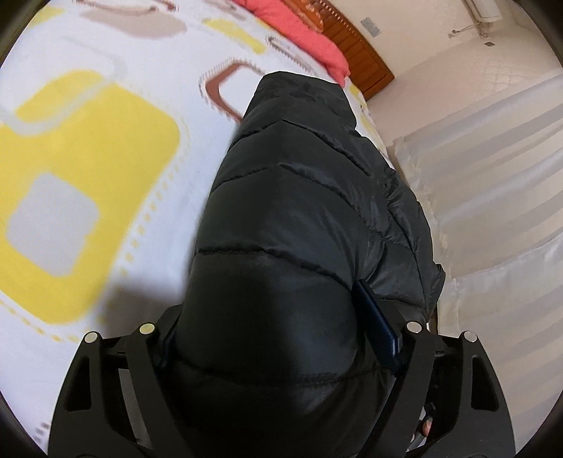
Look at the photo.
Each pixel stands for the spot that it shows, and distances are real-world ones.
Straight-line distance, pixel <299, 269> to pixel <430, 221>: 854 mm.
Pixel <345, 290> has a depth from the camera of 90 mm.
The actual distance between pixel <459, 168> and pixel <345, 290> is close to 970 mm.
